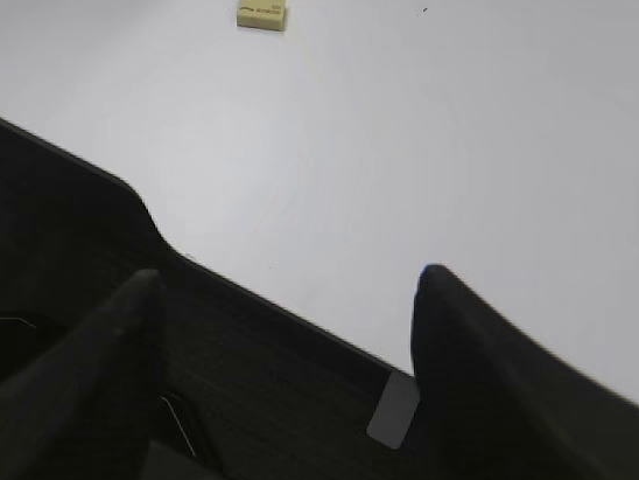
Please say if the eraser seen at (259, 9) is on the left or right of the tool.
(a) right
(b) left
(b) left
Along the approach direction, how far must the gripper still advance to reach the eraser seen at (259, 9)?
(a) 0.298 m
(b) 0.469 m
(a) 0.298 m
